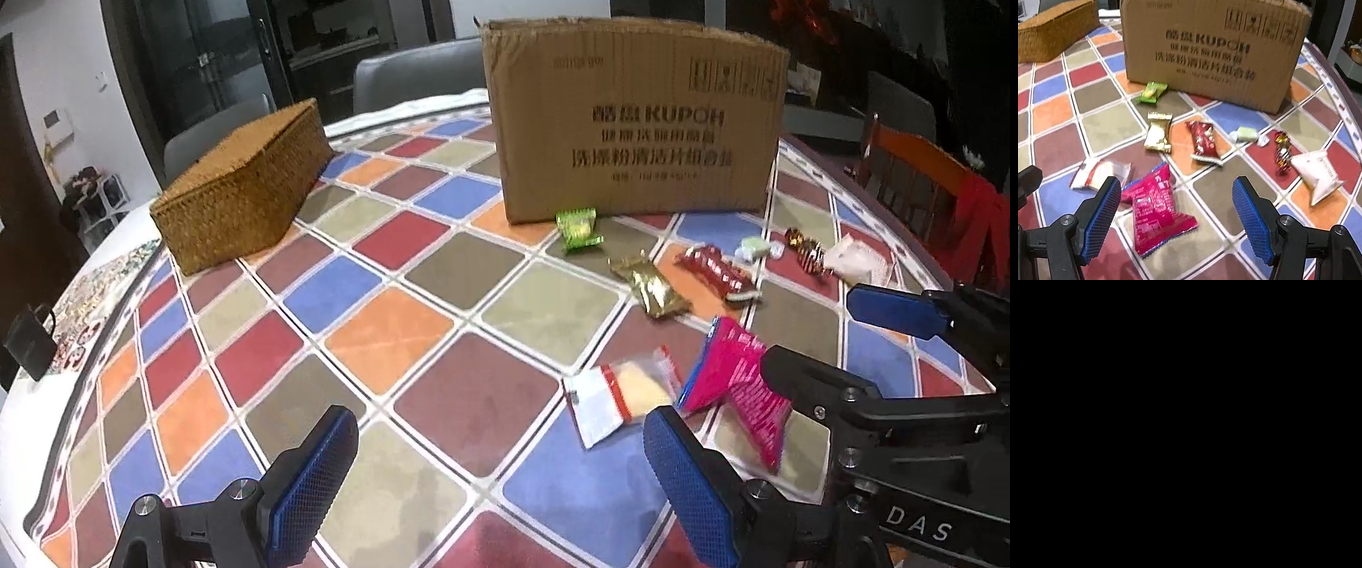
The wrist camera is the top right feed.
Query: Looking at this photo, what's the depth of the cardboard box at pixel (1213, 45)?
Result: around 22.0 cm
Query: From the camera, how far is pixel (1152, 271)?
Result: around 13.9 cm
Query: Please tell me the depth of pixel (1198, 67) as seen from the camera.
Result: around 24.9 cm
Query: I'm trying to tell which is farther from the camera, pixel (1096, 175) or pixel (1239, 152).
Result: pixel (1239, 152)
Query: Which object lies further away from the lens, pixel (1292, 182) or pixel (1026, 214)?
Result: pixel (1292, 182)
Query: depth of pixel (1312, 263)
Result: around 14.2 cm
